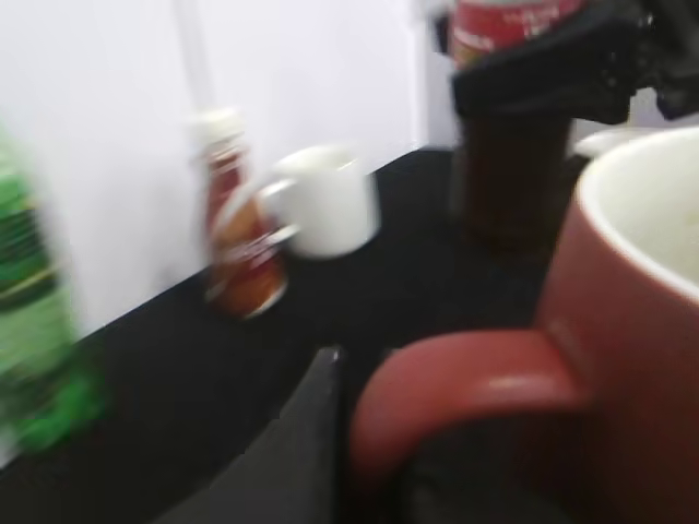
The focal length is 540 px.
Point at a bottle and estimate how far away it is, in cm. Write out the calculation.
Position in the image: (246, 273)
Edge pixels: (236, 111), (248, 316)
Apparent size = sqrt((248 - 236)**2 + (316 - 111)**2) = 205 px
Physical size ~ 16.1 cm
Depth = focal length * physical size / apparent size = 540 * 16.1 / 205 = 42.4 cm
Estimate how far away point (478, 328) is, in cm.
39.3
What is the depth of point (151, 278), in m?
0.487
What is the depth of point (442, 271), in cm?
47.8
